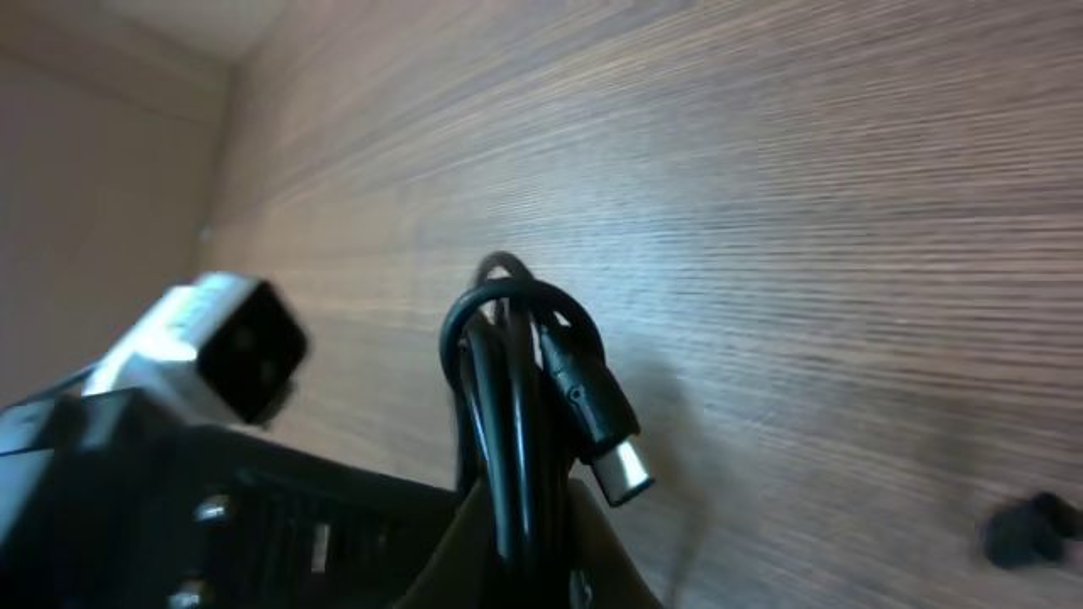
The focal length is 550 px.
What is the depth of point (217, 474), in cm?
13.9
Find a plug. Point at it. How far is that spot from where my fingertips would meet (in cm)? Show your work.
Where the fingertips would meet: pixel (534, 504), depth ~ 9.5 cm
Plug: pixel (599, 415), depth ~ 9.3 cm
Ahead = object depth - fingertip depth = 9.3 - 9.5 = -0.2 cm
Right of the fingertips ~ 1.1 cm
Down from the fingertips ~ -1.6 cm
Distance = sqrt(ahead**2 + right**2 + down**2) = sqrt((-0.2)**2 + 1.1**2 + (-1.6)**2) = 2.0 cm
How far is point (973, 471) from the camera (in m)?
0.14
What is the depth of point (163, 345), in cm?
17.6
